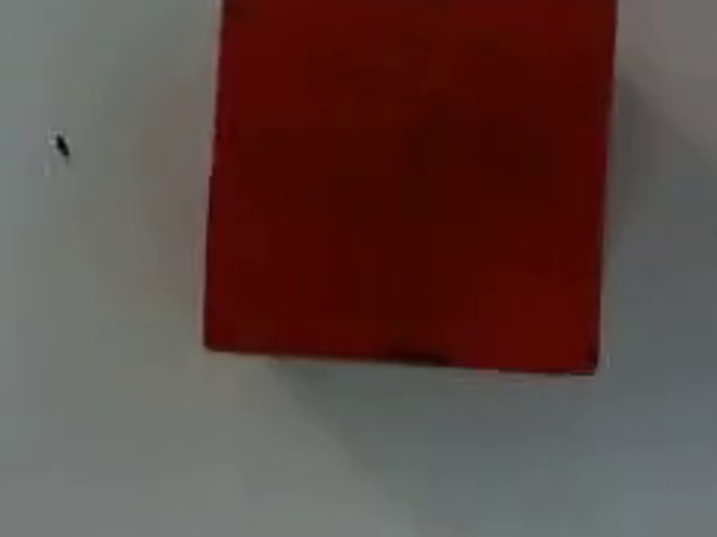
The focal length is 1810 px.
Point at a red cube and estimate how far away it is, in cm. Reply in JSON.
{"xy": [413, 120], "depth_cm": 21.9}
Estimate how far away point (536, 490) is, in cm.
26.6
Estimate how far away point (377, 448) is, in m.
0.27
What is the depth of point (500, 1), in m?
0.22
